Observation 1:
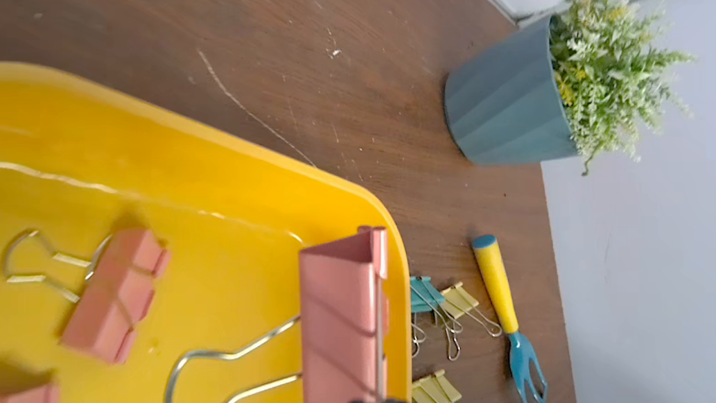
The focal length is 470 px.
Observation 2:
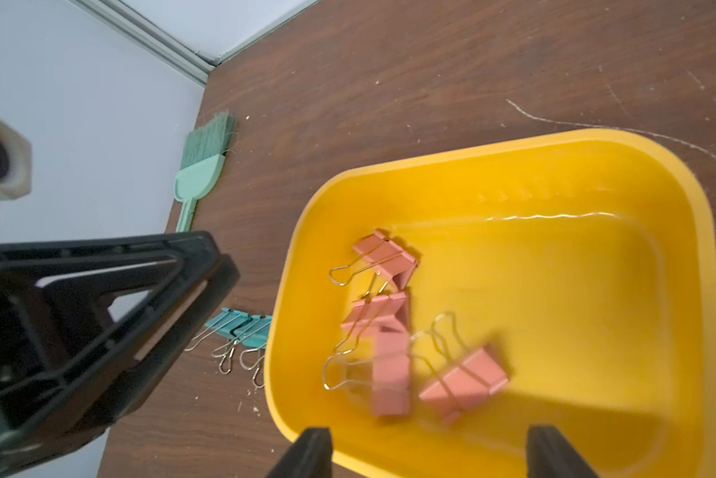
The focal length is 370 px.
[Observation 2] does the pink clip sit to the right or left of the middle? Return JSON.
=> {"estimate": "right"}
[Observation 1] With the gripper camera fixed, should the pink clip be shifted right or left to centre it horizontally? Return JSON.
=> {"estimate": "right"}
